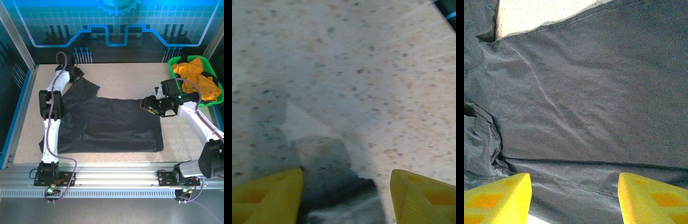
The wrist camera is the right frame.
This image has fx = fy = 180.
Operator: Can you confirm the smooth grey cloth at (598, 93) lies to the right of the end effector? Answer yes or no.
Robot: Yes
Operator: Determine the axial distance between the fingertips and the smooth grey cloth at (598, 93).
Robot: 167 millimetres
